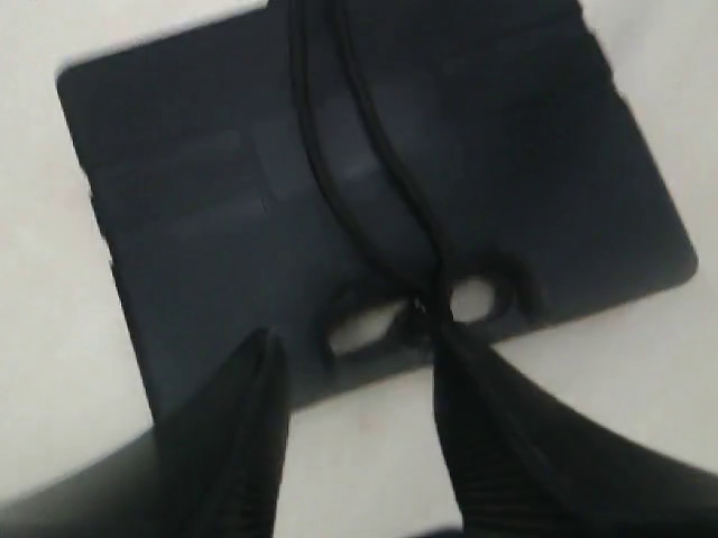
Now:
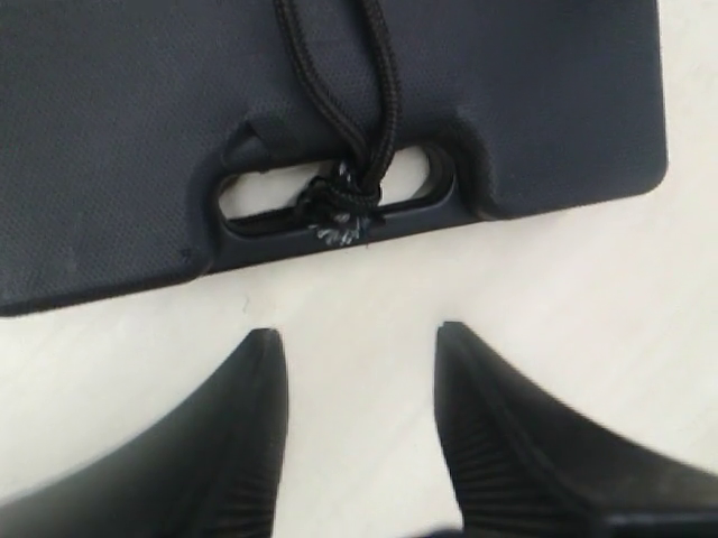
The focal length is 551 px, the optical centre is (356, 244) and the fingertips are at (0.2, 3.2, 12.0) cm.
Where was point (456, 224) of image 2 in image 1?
[522, 332]
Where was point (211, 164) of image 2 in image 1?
[320, 310]
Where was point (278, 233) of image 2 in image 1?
[376, 356]
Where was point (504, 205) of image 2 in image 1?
[555, 308]
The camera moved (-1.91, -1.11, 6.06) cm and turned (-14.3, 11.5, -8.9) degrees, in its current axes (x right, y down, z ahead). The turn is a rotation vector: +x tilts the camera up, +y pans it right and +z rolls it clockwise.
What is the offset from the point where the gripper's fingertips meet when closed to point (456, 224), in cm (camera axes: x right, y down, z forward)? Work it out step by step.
Match in image 1: (522, 332)
Lens distortion: small
With the camera's turn undone = (522, 332) rotated by (14.3, -11.5, 8.9) degrees = (401, 208)
Parallax in x = 401 - 456 = -55 px
Pixels from centre = 401 - 356 = 45 px
Depth = (focal length * move right - pixels from centre * move ahead) / parallax = (551 * (-1.91) - 45 * 6.06) / (-55) = (-1052.41 - 272.7) / (-55) = -1325.11 / (-55) = 24.1 cm
Right of the camera = (x - centre x) * depth / focal length = (456 - 356) * 24.1 / 551 = 4.4 cm
Down from the camera = (y - centre y) * depth / focal length = (224 - 244) * 24.1 / 551 = -0.9 cm
Offset = (right, down, depth) - fingertips = (4.4, -0.9, 24.1) - (0.2, 3.2, 12.0) = (4.2, -4.1, 12.1) cm
Is that point where the fingertips would close? no
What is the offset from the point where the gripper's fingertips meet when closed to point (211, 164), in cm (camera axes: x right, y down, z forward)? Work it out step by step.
Match in image 1: (320, 310)
Lens distortion: small
With the camera's turn undone = (320, 310) rotated by (14.3, -11.5, 8.9) degrees = (206, 156)
Parallax in y = 156 - 164 = -8 px, too small to triangulate
Estimated depth ~ 19.8 cm
Right of the camera = (x - centre x) * depth / focal length = (211 - 356) * 19.8 / 551 = -5.2 cm
Down from the camera = (y - centre y) * depth / focal length = (164 - 244) * 19.8 / 551 = -2.9 cm
Offset = (right, down, depth) - fingertips = (-5.2, -2.9, 19.8) - (0.2, 3.2, 12.0) = (-5.4, -6.1, 7.8) cm
Is that point where the fingertips would close? no
